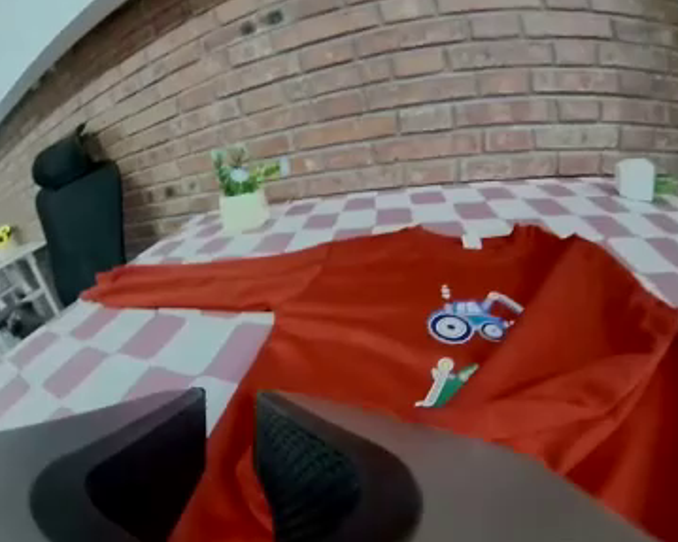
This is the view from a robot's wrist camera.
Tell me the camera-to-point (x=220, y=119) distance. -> The depth is 636mm.
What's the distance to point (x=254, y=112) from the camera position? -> Looks like 624mm.
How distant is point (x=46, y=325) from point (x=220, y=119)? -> Somewhere around 631mm.
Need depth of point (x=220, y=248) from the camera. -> 519mm.
